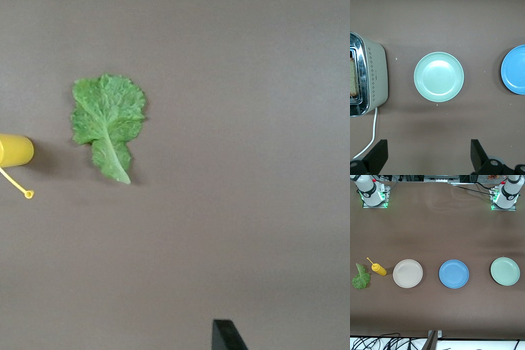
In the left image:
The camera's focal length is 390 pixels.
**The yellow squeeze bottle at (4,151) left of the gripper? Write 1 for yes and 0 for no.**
1

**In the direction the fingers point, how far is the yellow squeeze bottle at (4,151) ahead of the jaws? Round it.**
about 34 cm

